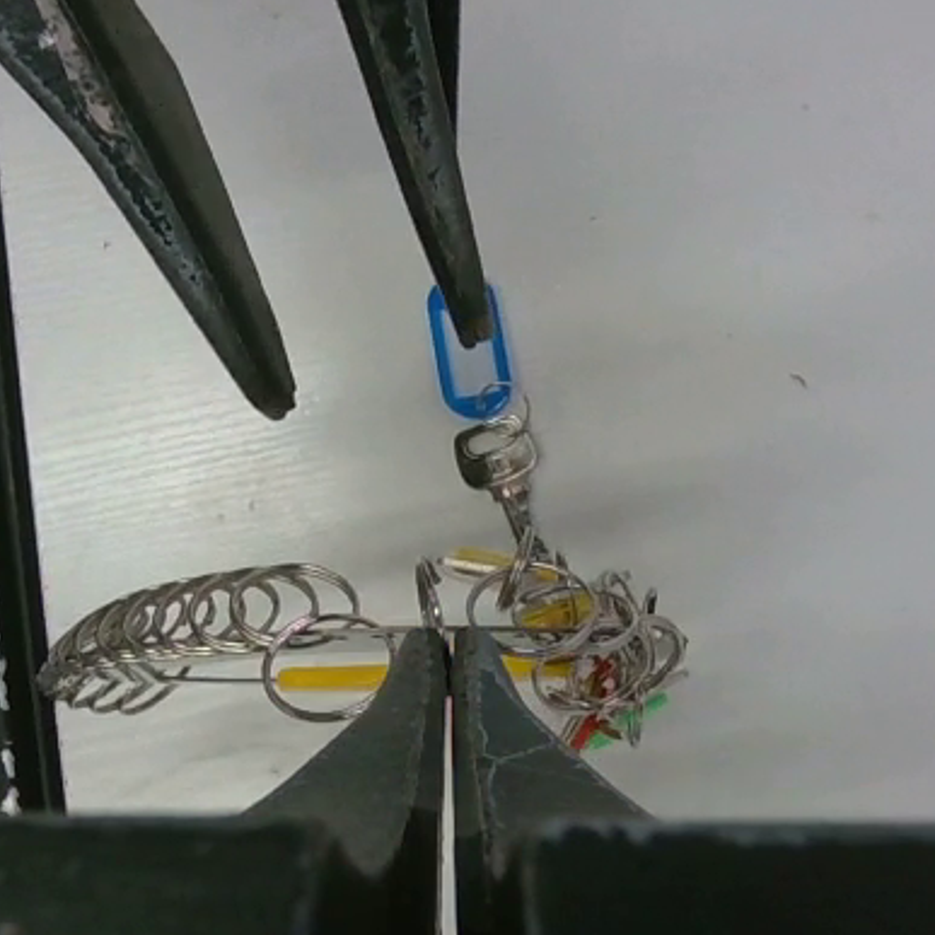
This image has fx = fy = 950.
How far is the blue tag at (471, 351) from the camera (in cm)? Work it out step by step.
True size ≈ 2.3 cm
Endpoints: (434, 358), (506, 346)
Size in pixels = √((506 − 434)² + (358 − 346)²) = 73 px
Distance = focal length × true size / size in pixels = 950 × 2.3 / 73 = 29.9 cm
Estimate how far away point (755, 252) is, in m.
0.30
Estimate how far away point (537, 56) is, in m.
0.31
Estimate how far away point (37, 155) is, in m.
0.31
